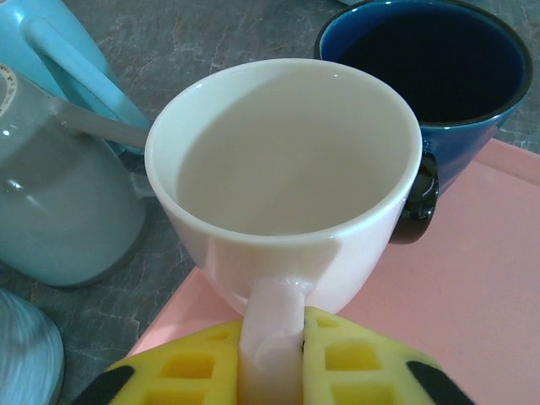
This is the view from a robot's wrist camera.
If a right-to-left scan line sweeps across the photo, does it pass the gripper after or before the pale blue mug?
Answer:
Before.
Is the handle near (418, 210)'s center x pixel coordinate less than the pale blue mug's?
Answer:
No.
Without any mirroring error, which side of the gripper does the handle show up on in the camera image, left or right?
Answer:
Right.
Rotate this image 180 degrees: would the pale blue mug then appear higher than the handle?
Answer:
No.
